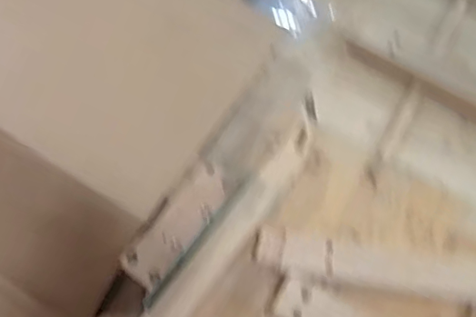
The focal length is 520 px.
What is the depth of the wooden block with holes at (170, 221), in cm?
62.6
